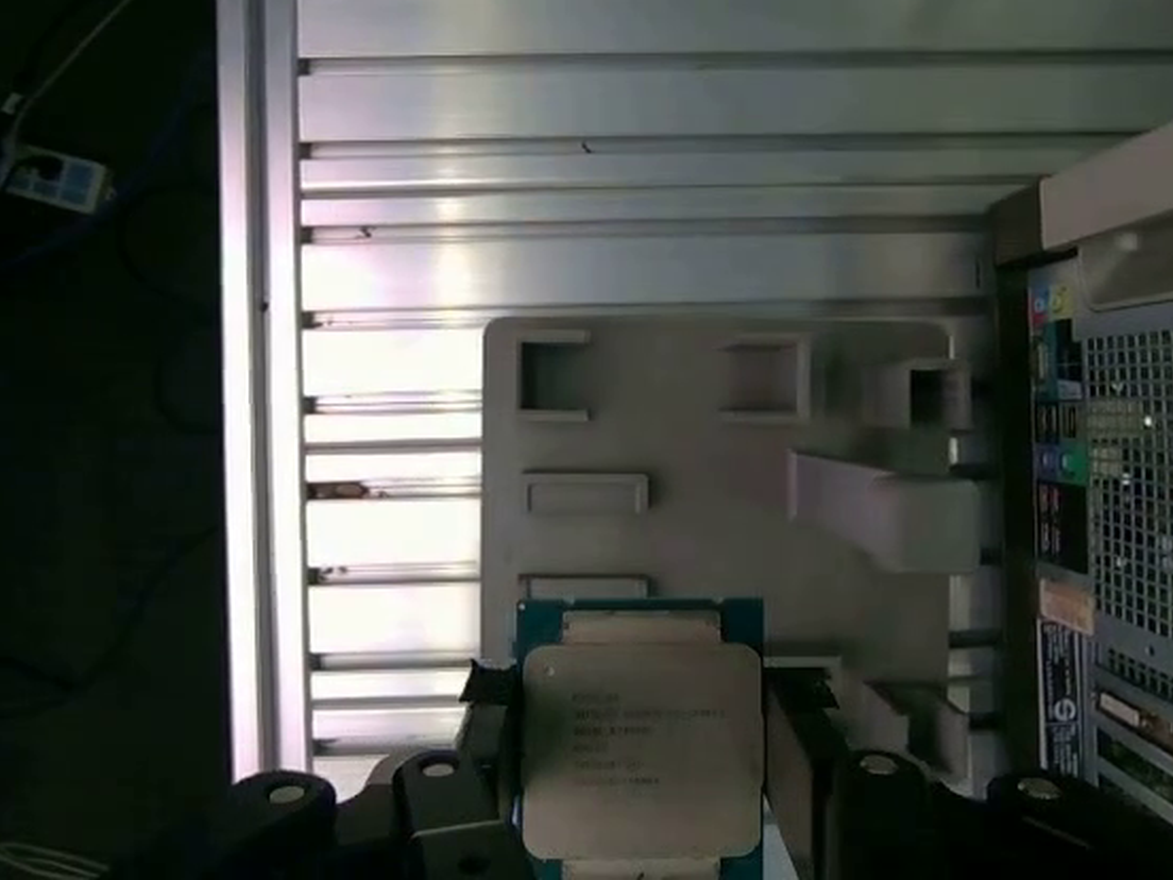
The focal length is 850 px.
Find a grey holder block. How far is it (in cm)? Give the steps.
Position in the image: (916, 523)
Edge pixels: (875, 560), (890, 472)
Apparent span = √((890 − 875)² + (560 − 472)²) = 89 px
Real span ≈ 2.8 cm
Distance = focal length × real span / apparent span = 850 × 2.8 / 89 = 26.7 cm
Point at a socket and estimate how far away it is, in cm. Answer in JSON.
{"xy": [79, 188], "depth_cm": 117.2}
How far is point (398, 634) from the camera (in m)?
0.39
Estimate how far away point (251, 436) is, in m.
0.39
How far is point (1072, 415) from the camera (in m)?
0.35
